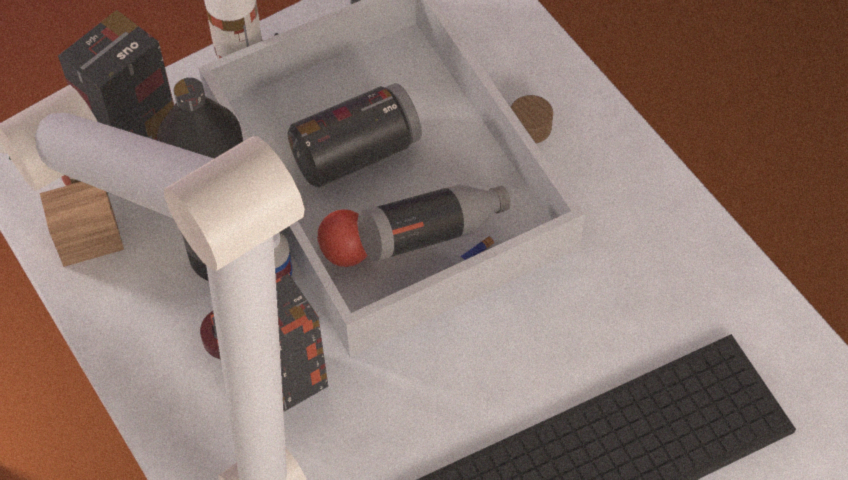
Relative to the camera, the cylinder near column 534, row 116 sits at a depth of 1.84m.
The box near column 120, row 76 sits 1.71m from the camera.
Between the point at column 690, row 294 and the point at column 730, row 103, the one closer to the camera is the point at column 690, row 294.
The picture puts the block near column 81, row 222 at a depth of 1.71m.
Relative to the camera, the battery near column 477, row 248 sits at a depth of 1.76m.
The additional distance from the camera to the point at column 421, row 1, beyond the point at column 307, row 360, is 0.29m.
From the cylinder near column 534, row 116 to the battery near column 477, row 248 it is 0.19m.
